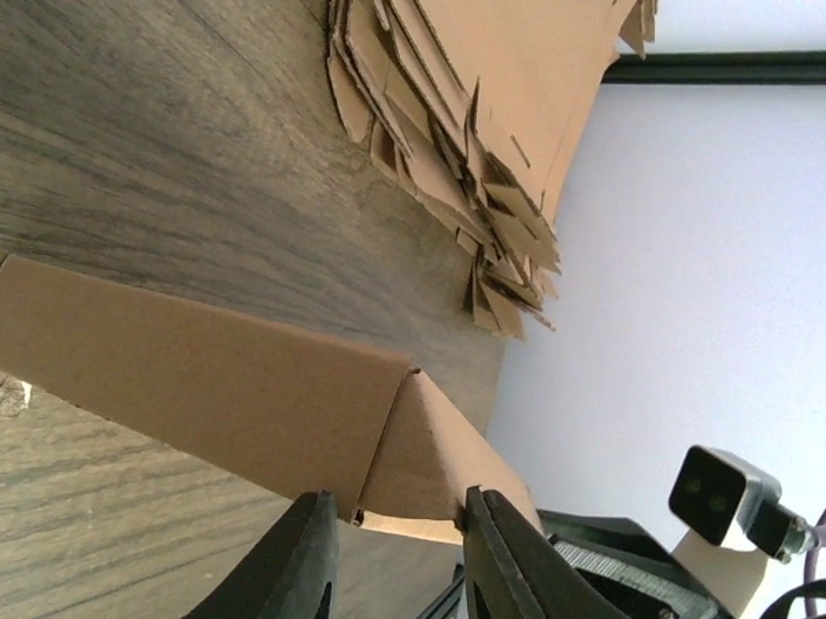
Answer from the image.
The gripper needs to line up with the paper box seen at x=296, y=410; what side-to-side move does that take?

0.020 metres to the left.

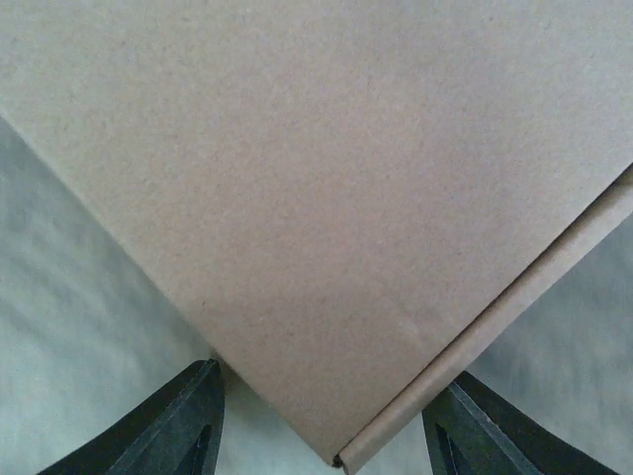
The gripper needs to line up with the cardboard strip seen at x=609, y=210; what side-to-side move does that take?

0.059 metres to the right.

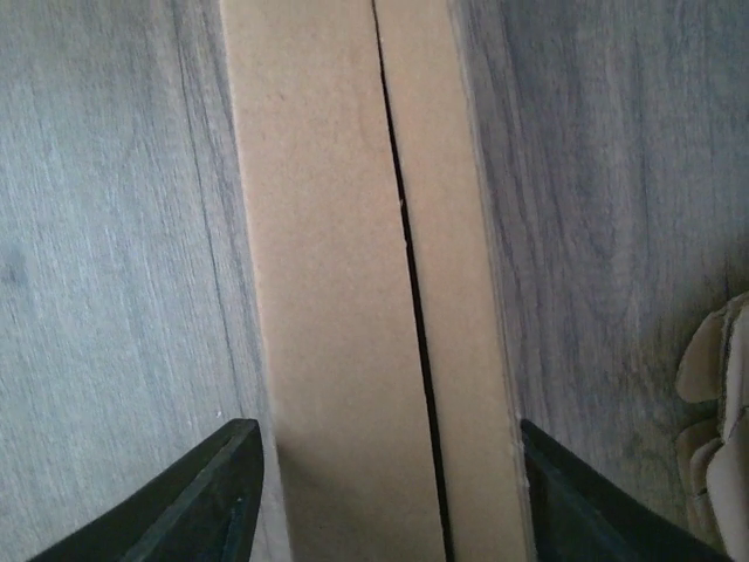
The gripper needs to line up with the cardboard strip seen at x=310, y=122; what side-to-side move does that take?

0.013 metres to the left.

